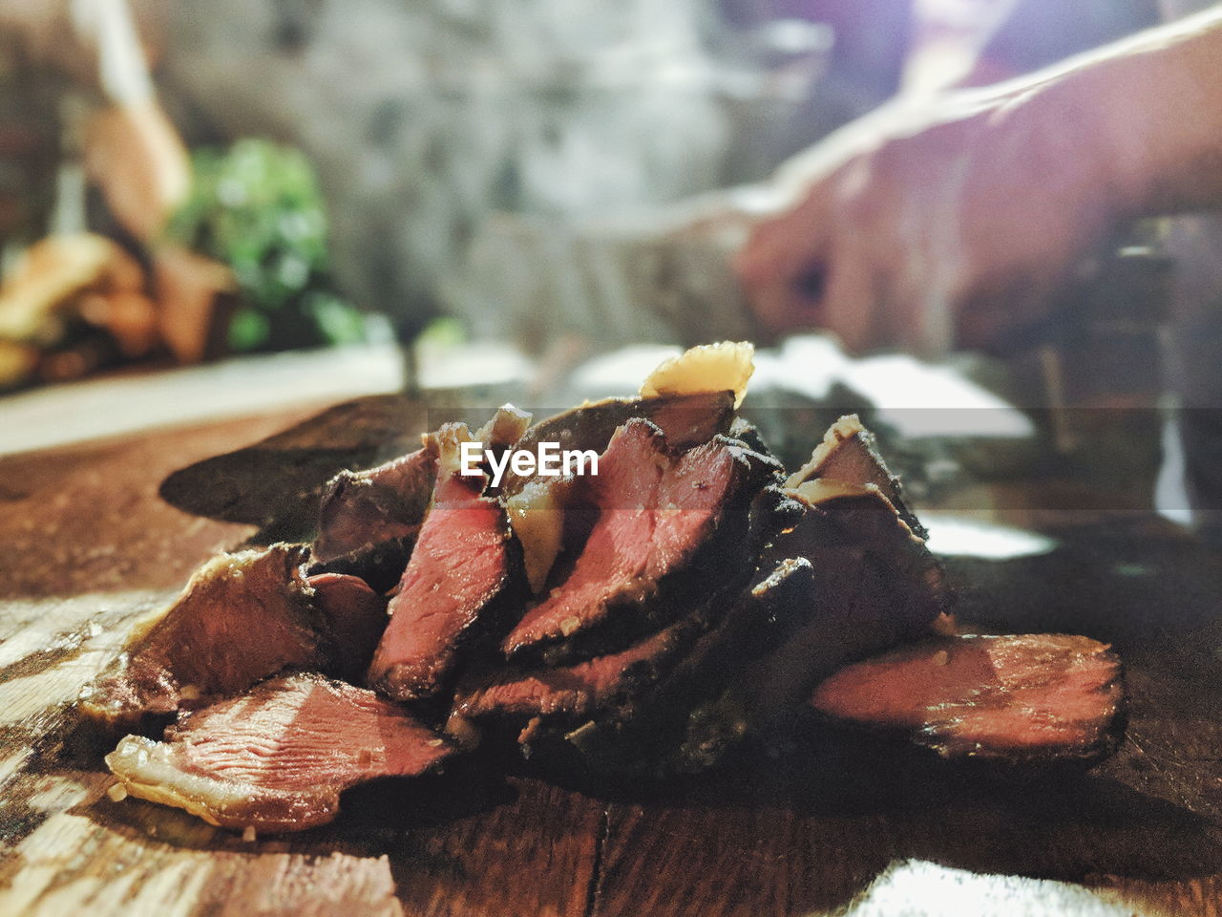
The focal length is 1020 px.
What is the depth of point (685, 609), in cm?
20.7
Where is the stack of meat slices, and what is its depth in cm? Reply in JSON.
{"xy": [579, 616], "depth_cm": 20.7}
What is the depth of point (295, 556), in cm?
24.0
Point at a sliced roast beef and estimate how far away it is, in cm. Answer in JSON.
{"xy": [278, 755], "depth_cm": 21.6}
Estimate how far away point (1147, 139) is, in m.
0.302
